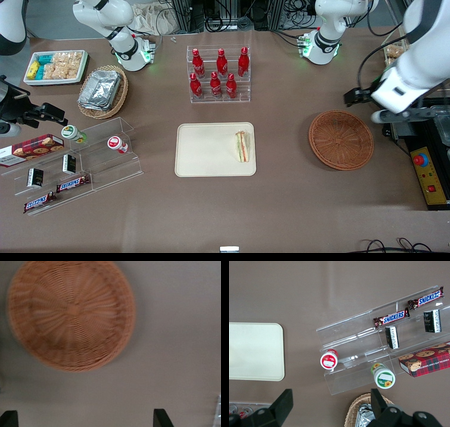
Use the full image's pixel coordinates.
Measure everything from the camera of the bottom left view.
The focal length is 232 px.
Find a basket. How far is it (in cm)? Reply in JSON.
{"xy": [71, 308], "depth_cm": 57.0}
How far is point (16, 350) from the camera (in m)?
0.618
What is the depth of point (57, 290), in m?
0.557
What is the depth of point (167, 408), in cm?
66.4
